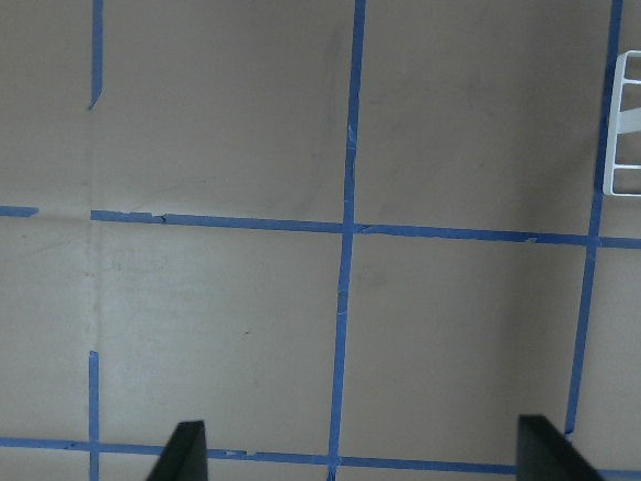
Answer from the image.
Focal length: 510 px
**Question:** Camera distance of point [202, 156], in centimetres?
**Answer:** 48.4

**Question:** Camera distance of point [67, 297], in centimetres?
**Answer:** 50.1

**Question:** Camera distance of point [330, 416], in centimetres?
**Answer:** 51.5

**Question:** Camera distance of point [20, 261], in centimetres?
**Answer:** 49.7

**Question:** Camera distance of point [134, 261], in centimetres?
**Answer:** 49.7

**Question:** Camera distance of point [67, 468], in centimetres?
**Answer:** 52.1

